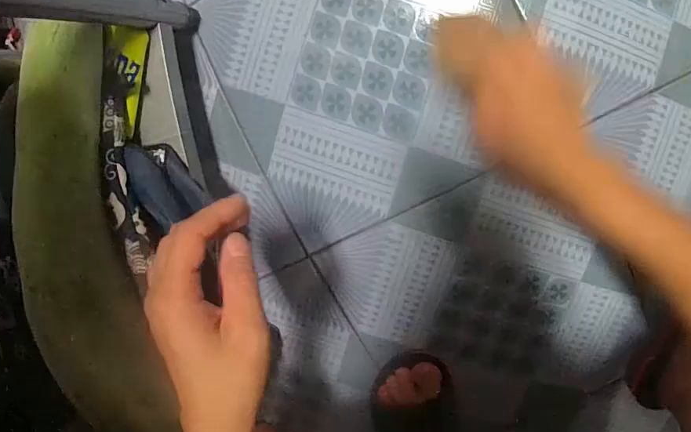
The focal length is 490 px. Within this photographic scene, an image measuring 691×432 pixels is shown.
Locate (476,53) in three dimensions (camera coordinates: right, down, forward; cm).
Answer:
(9.4, -12.0, 33.1)

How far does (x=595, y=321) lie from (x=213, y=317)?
42.2 cm

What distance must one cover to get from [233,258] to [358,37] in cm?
28.7

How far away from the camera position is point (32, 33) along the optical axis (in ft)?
1.126

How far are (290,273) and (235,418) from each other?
29.6 cm

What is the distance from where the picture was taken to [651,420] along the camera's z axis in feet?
1.645

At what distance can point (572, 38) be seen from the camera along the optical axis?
1.341 ft

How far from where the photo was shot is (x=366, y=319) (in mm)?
537

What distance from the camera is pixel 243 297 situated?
25.9 centimetres

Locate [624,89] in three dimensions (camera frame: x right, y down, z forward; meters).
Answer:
(0.273, -0.123, 0.408)

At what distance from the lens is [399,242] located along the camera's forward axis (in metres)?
0.506

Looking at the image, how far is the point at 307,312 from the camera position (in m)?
0.556

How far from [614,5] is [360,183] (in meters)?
0.319

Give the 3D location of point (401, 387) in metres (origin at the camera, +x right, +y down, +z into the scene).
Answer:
(0.058, 0.196, 0.526)

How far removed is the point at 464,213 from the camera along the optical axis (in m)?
0.485

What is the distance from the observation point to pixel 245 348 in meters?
0.247
